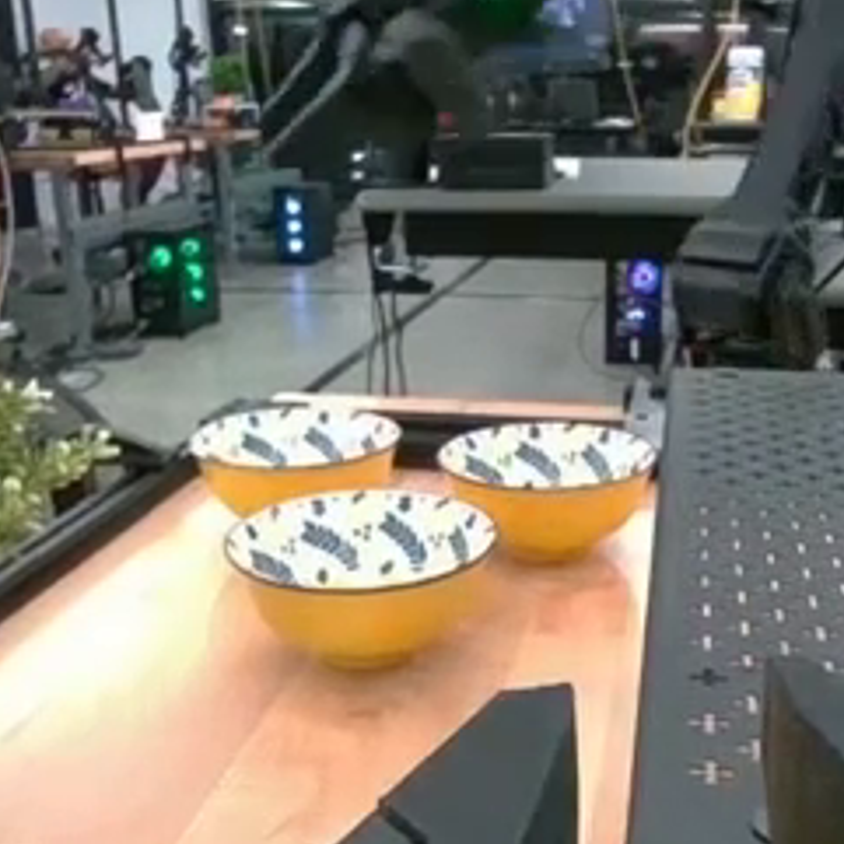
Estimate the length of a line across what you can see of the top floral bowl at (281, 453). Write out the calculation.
True size ~ 10.3 cm
Opposite edges: (203, 473), (398, 429)
Apparent size = sqrt((398 - 203)**2 + (473 - 429)**2) = 200 px
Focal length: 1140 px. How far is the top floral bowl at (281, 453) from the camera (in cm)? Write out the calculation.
Depth = focal length * true size / apparent size = 1140 * 10.3 / 200 = 58.7 cm
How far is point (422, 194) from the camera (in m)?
1.097
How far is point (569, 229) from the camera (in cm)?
107.5
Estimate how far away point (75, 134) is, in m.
3.562
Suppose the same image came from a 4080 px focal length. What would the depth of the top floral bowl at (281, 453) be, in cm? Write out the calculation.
Depth = focal length * true size / apparent size = 4080 * 10.3 / 200 = 210.1 cm
